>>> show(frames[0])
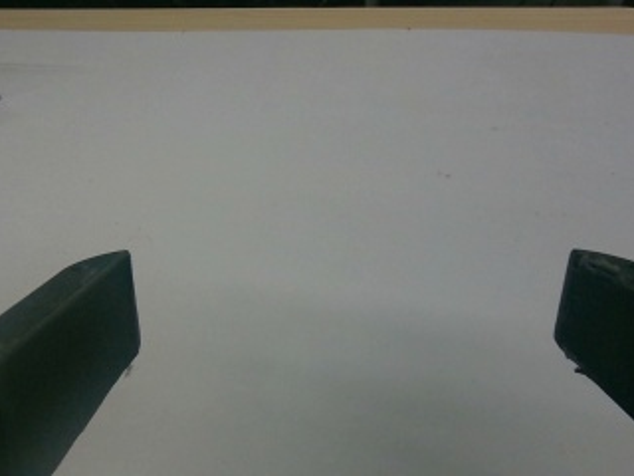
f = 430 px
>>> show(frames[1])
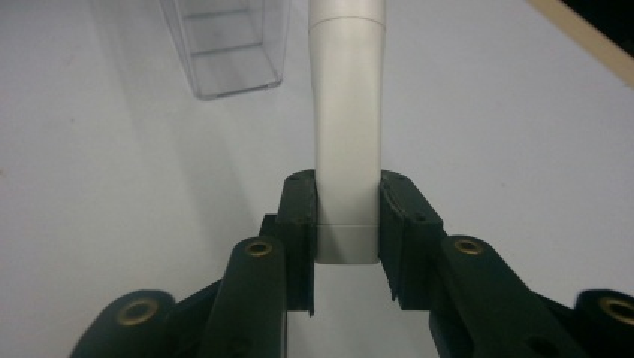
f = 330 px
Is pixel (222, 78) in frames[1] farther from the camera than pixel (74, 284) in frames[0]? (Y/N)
Y.
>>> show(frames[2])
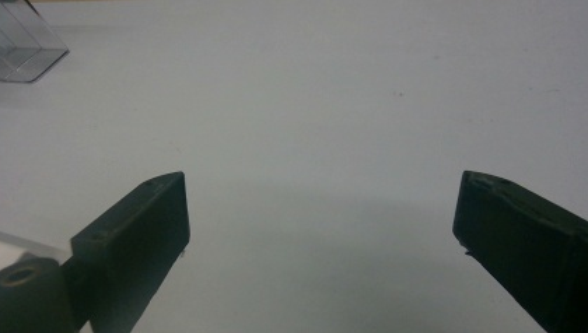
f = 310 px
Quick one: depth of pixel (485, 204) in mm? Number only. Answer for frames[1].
198
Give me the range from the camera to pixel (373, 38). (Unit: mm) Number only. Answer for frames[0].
332
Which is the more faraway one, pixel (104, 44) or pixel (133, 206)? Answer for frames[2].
pixel (104, 44)
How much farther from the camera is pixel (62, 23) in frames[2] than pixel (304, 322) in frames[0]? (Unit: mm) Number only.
210
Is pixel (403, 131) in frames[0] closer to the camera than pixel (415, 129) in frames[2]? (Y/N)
N.
